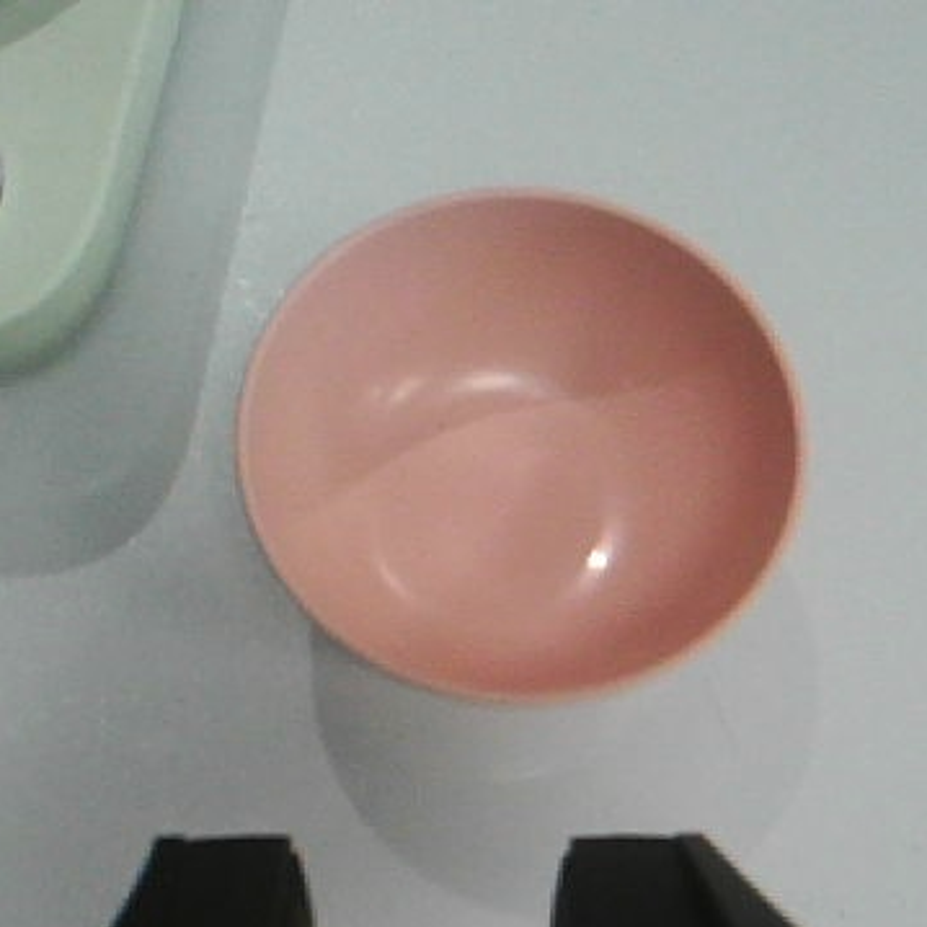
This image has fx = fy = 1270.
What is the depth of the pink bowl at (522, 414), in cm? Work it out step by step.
Actual span ≈ 12.5 cm
Edge pixels: (520, 192), (520, 701)
Apparent span = 701 - 192 = 509 px
Distance = focal length × actual span / apparent span = 1270 × 12.5 / 509 = 31.2 cm
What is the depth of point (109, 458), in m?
0.362
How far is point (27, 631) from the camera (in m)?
0.346
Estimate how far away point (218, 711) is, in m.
0.340
